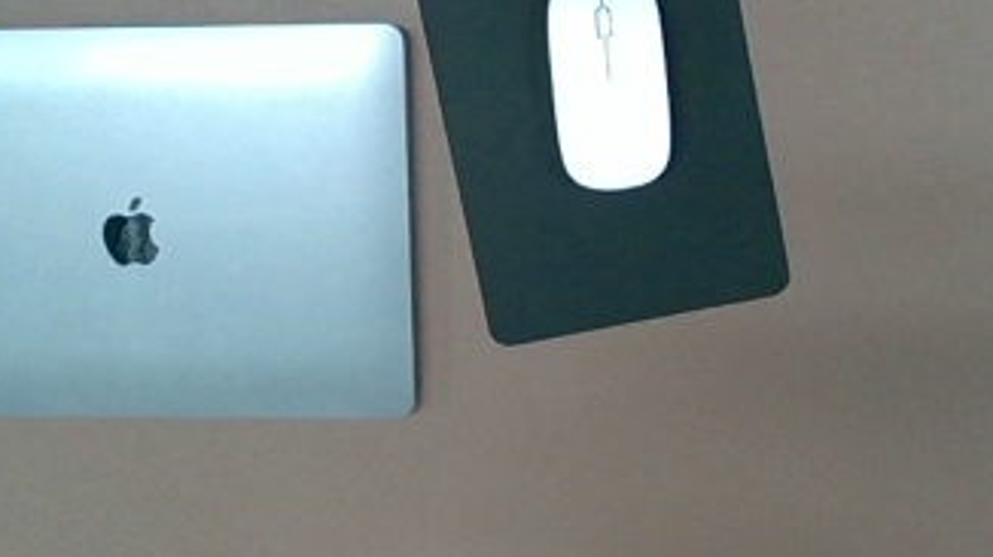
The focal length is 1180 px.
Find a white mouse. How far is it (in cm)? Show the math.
Pixel: (601, 16)
Opposite edges: (554, 84), (666, 74)
Span in the image = √((666 - 554)² + (84 - 74)²) = 112 px
Physical span ≈ 5.7 cm
Distance = focal length × physical span / span in the image = 1180 × 5.7 / 112 = 60.1 cm
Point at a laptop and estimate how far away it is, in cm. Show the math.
Pixel: (129, 223)
Opposite edges: (124, 28), (129, 414)
Span in the image = √((129 - 124)² + (414 - 28)²) = 386 px
Physical span ≈ 21.0 cm
Distance = focal length × physical span / span in the image = 1180 × 21.0 / 386 = 64.2 cm
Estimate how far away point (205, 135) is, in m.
0.624
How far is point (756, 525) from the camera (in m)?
0.652
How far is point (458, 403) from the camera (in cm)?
64.8
